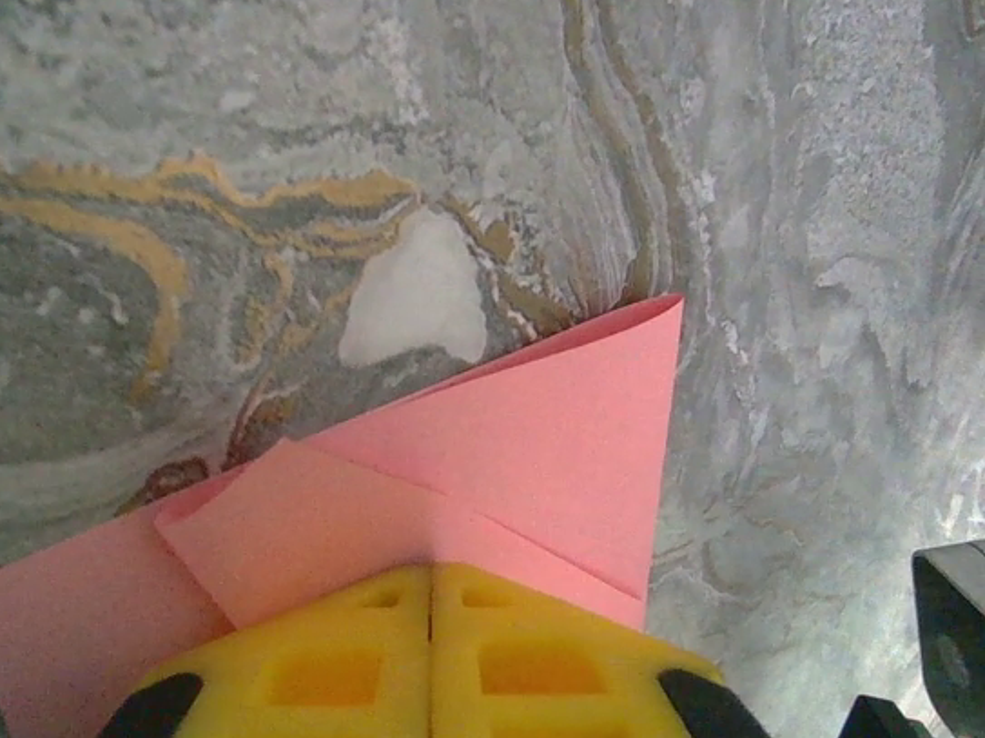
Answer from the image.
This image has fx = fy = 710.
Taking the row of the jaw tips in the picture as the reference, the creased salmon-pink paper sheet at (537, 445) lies above it.
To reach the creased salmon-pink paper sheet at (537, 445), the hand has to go right.
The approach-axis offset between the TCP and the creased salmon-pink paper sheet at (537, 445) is 1.2 cm.
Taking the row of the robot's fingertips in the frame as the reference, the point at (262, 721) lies below it.
